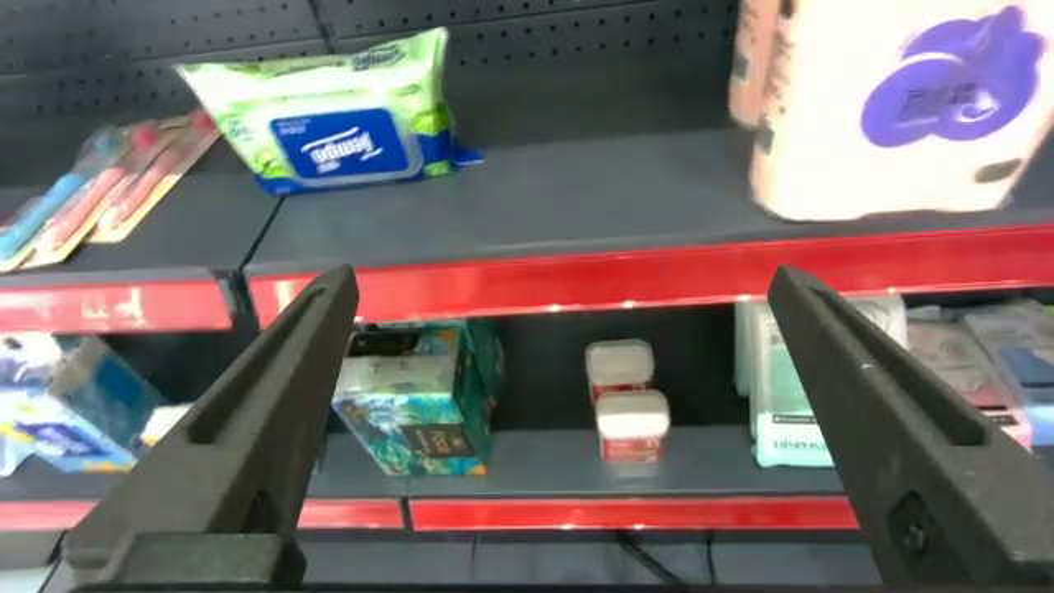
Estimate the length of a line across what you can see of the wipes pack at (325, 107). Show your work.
True size ≈ 9.7 cm
Opposite edges: (318, 56), (337, 187)
Apparent size = √((337 − 318)² + (187 − 56)²) = 132 px
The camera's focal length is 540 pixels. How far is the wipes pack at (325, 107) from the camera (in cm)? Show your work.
Depth = focal length × true size ÷ apparent size = 540 × 9.7 ÷ 132 = 39.7 cm
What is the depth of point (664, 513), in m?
0.642
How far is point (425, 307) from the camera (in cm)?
38.2
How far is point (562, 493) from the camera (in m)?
0.658
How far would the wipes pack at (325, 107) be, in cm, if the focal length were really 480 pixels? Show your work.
Depth = focal length × true size ÷ apparent size = 480 × 9.7 ÷ 132 = 35.3 cm
